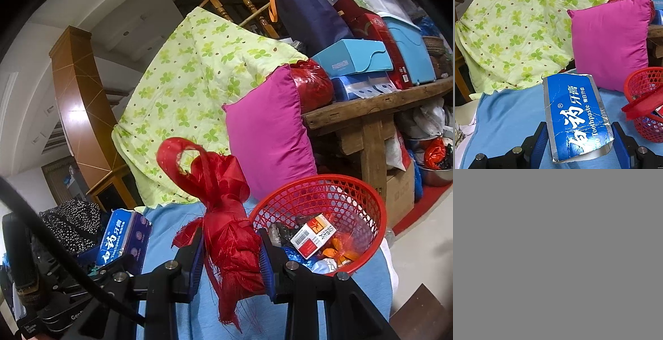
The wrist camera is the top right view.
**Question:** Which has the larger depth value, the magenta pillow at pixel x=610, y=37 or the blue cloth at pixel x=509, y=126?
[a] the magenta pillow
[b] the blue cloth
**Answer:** b

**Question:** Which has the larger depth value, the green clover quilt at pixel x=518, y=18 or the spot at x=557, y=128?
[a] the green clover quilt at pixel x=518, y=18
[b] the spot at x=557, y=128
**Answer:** a

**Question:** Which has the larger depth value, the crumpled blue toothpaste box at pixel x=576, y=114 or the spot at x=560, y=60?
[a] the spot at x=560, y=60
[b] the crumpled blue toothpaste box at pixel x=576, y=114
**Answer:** a

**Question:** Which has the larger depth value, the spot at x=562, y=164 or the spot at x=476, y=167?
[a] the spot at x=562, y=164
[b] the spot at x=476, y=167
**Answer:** a

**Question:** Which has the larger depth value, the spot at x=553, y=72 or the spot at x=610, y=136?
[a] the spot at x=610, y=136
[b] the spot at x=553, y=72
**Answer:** b

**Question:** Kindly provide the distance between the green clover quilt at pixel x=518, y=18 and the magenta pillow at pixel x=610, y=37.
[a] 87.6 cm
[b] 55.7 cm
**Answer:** a

